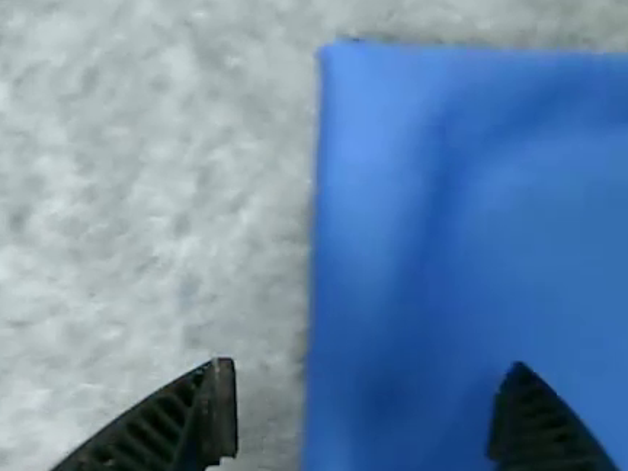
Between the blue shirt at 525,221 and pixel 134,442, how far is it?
around 9.6 cm
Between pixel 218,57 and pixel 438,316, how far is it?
around 7.5 cm
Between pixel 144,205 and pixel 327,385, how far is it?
around 5.8 cm
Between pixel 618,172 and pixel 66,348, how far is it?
around 12.8 cm
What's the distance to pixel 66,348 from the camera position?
around 14.6 cm
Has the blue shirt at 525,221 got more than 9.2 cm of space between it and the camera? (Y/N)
Y
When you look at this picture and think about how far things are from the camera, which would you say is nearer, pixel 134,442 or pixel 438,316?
pixel 134,442
